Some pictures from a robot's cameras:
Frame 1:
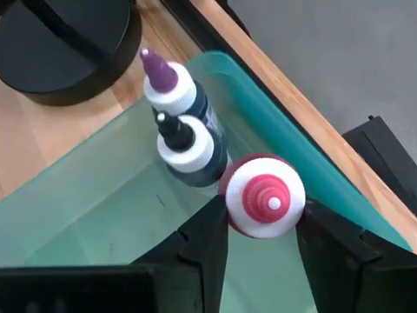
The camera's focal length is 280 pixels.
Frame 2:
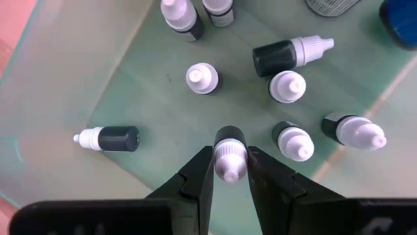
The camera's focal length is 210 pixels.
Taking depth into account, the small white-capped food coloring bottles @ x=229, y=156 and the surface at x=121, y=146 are 3.5 inches apart.
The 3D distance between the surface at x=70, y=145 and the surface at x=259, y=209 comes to 6.6 inches.
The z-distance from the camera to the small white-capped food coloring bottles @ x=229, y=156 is 3.9 inches.
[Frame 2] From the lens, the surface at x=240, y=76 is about 6.0 inches away.
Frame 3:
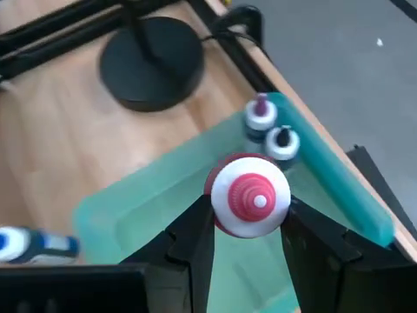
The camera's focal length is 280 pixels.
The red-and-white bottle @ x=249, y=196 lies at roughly 3.5 inches from the camera.
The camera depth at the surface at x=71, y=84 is 17.4 inches.
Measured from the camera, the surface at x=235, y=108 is 15.1 inches away.
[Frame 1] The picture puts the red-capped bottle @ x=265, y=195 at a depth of 3.5 inches.
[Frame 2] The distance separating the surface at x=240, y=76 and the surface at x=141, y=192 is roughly 4.8 inches.
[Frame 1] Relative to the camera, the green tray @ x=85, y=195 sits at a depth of 9.5 inches.
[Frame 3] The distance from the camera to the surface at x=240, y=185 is 3.6 inches.
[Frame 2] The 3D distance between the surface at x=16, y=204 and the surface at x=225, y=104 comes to 8.4 inches.
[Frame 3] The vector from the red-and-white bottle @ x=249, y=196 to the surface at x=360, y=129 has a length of 53.4 inches.
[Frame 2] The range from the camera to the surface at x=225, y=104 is 6.1 inches.
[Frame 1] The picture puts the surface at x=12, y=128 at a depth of 12.2 inches.
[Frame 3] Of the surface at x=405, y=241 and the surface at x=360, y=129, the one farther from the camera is the surface at x=360, y=129.
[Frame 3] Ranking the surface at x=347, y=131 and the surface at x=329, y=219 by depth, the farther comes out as the surface at x=347, y=131.
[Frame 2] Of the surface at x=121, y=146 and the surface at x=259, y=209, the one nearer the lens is the surface at x=259, y=209.
